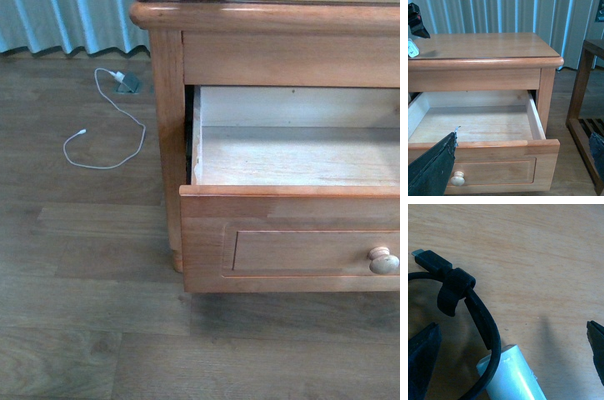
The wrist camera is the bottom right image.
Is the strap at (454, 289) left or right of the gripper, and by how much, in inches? 1.3 in left.
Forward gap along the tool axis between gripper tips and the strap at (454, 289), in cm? 0.9 cm.
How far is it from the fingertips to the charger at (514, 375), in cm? 2.5 cm.
